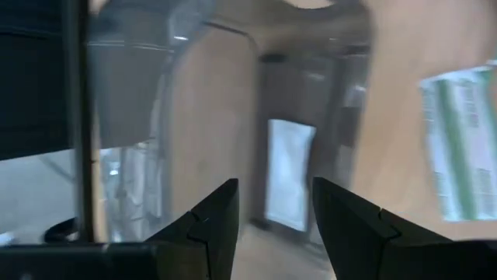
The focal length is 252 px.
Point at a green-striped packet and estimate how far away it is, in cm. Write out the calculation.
Location: (462, 140)
Edge pixels: (458, 70), (458, 221)
Size in the image = 221 − 70 = 151 px
Actual size ≈ 8.9 cm
Distance = focal length × actual size ÷ size in the image = 252 × 8.9 ÷ 151 = 14.9 cm
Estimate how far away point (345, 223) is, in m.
0.08
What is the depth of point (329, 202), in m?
0.09
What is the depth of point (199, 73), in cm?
23.2
